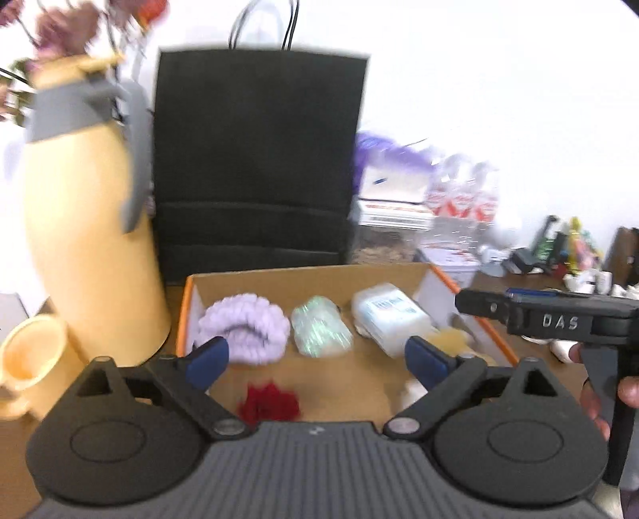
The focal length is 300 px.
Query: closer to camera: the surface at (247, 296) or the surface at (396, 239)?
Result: surface at (247, 296)
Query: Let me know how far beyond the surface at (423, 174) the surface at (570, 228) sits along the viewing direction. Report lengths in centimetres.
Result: 21.1
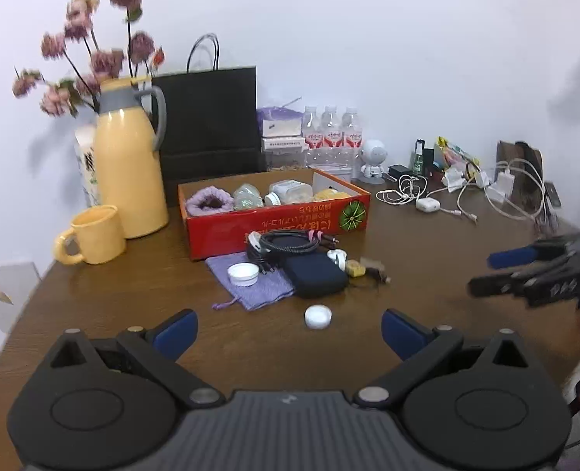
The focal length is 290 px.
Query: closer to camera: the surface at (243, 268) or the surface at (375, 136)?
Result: surface at (243, 268)
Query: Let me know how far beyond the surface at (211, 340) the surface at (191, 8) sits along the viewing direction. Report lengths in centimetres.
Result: 25.9
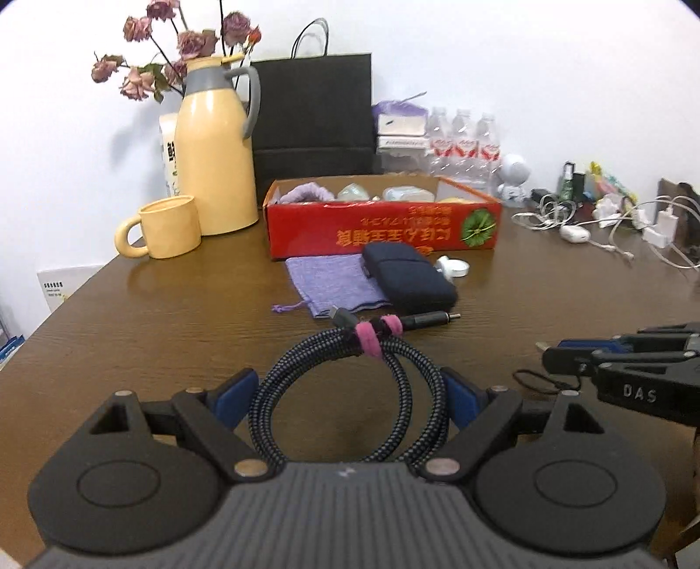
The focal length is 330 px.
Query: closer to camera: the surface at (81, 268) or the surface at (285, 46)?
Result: surface at (285, 46)
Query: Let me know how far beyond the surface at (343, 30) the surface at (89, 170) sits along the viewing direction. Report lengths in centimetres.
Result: 10.6
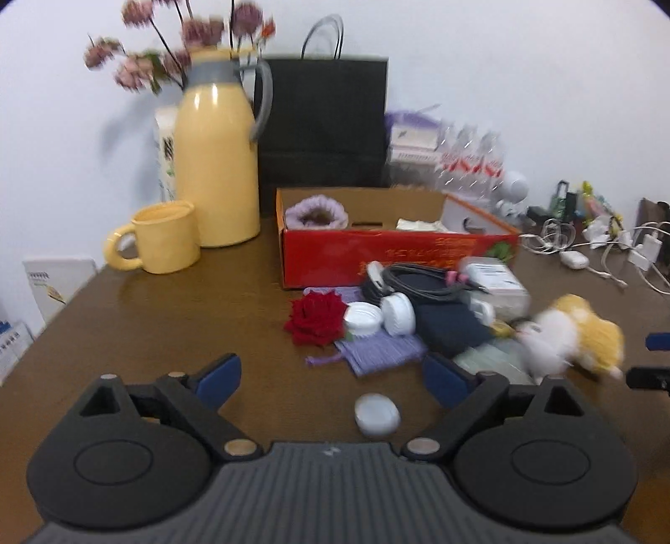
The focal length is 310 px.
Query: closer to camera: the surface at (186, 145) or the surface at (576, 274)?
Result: surface at (186, 145)
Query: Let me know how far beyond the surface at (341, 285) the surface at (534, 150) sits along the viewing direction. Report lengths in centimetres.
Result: 28.5
